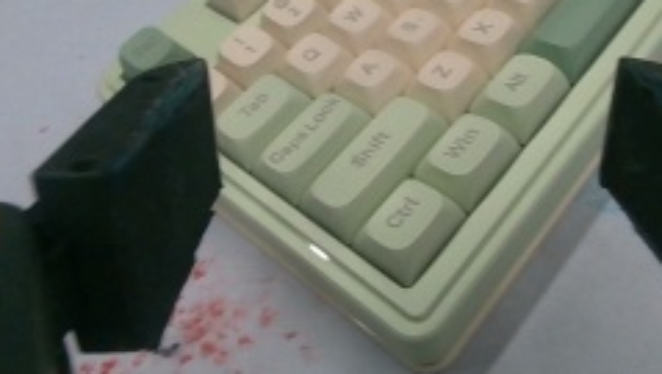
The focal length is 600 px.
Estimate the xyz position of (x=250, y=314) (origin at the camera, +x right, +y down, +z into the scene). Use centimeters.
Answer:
(-2.2, 3.5, 17.1)

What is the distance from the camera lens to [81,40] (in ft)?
0.894

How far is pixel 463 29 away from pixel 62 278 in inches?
4.88

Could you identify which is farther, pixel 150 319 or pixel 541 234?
pixel 541 234

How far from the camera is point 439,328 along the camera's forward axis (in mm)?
134

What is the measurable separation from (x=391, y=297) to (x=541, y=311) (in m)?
0.040

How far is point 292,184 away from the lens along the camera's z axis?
156mm

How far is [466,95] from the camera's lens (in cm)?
15.6

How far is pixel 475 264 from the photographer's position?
0.453ft

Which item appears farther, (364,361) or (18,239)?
(364,361)

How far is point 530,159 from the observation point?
145 mm

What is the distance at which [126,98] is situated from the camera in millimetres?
97

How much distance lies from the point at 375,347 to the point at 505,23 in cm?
9.4

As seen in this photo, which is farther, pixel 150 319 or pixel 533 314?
pixel 533 314

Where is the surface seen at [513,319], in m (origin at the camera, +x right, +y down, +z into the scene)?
(0.045, 0.033, 0.148)

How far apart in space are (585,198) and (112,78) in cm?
15.1

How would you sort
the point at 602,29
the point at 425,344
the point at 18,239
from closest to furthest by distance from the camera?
the point at 18,239
the point at 425,344
the point at 602,29

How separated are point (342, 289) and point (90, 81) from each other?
0.164 meters

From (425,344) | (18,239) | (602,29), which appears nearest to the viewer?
(18,239)

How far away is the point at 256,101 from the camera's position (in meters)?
0.171

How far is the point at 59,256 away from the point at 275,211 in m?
0.080

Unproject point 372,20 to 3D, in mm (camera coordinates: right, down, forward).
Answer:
(13, -50, 177)

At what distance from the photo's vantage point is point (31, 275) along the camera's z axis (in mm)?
70
